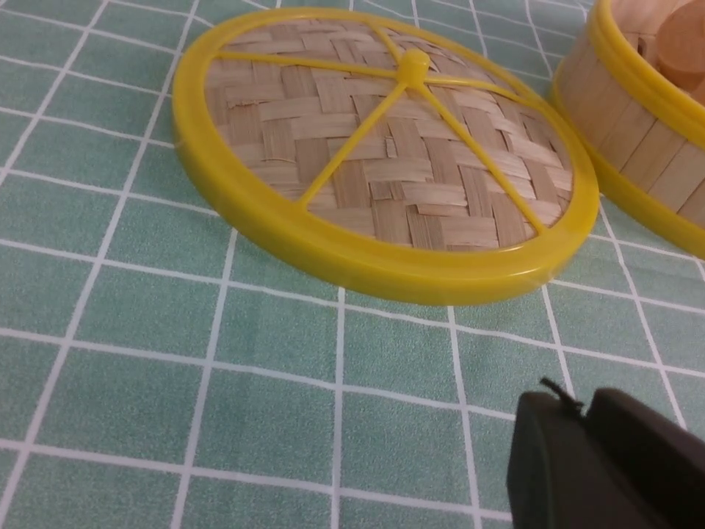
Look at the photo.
Between the lid at pixel (385, 155) and the point at (565, 466), the one closer to the camera is the point at (565, 466).
The distance from the camera to the point at (338, 278) is 266mm.
Depth-wise, of the point at (576, 88) and the point at (21, 50), the nearer is the point at (21, 50).
